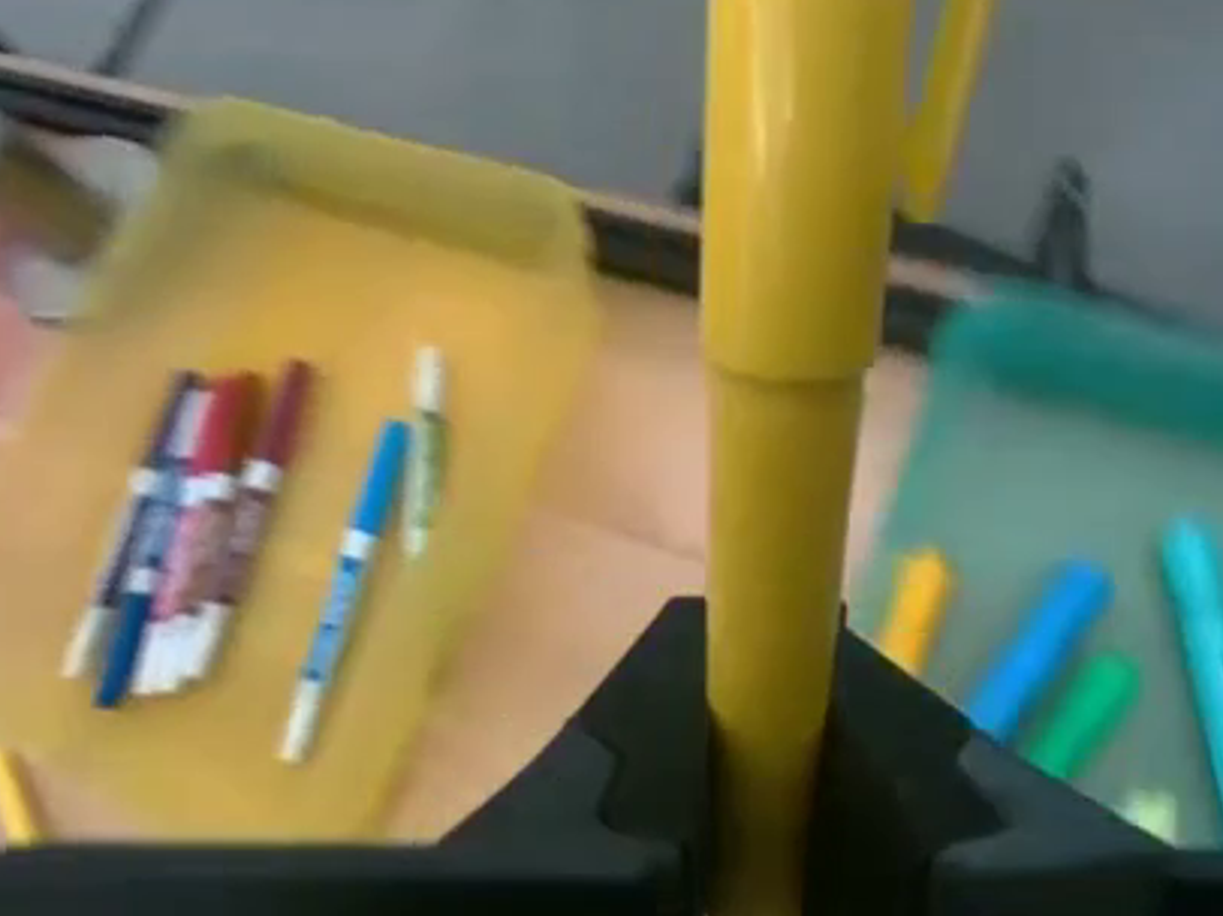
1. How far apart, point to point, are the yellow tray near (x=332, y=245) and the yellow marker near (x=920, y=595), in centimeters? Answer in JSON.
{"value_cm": 30.0}
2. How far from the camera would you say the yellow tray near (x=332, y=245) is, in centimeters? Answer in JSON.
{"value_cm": 44.1}
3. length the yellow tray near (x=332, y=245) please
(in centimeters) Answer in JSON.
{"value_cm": 28.4}
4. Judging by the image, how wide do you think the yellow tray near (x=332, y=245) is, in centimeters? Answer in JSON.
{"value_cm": 19.7}
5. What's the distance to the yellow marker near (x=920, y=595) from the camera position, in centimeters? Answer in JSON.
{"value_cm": 32.3}
